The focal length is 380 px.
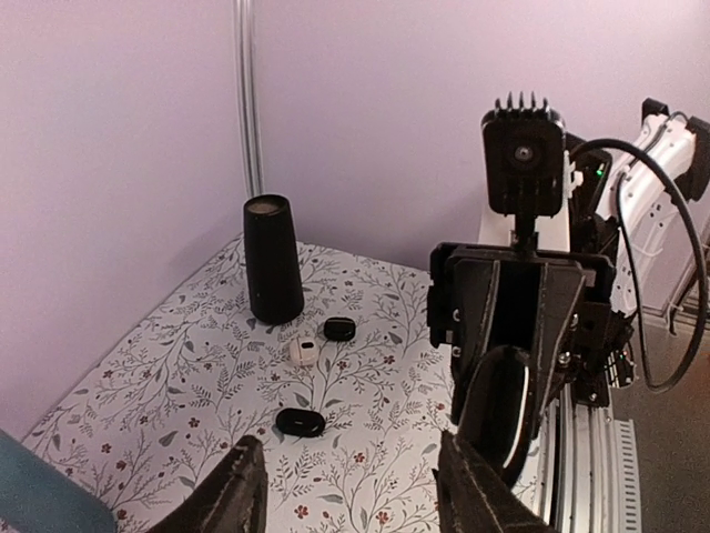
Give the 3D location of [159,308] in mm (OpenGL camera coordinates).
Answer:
(-372, -91, -665)

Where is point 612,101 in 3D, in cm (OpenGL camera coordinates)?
(46.3, 28.2, -51.9)

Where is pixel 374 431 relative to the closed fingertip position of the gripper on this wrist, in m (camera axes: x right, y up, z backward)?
(0.031, -0.179, -0.385)

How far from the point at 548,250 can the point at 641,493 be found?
482 mm

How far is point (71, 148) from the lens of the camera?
42.5cm

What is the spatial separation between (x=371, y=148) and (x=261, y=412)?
0.538m

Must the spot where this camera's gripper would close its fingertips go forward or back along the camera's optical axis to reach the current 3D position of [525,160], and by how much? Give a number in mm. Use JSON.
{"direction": "forward", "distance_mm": 51}

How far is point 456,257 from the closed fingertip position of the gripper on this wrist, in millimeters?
119

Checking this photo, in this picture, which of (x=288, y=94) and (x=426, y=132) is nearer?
(x=426, y=132)

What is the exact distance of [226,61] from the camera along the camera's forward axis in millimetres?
690

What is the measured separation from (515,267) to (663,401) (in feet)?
2.005

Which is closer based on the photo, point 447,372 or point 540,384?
point 540,384

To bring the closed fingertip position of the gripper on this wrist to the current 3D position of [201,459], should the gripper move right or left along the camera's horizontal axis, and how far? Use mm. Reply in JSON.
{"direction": "left", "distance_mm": 199}

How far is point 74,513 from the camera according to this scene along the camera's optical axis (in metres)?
0.257

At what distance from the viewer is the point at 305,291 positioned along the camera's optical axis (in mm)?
727

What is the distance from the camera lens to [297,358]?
56.4 cm

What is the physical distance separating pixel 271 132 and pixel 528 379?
81.7 centimetres

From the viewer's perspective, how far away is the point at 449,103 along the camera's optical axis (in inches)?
25.34

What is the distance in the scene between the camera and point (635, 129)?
0.524 m

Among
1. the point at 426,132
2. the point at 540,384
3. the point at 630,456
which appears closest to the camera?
the point at 540,384

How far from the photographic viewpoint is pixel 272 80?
29.38 inches

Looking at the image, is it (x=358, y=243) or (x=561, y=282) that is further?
(x=358, y=243)

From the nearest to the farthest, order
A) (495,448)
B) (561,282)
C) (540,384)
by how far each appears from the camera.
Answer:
(495,448) < (540,384) < (561,282)

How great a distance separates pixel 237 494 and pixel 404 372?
522 mm

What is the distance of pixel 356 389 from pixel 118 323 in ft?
1.419

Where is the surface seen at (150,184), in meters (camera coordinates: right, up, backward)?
(-0.354, 0.134, -0.593)

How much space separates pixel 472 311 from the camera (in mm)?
154
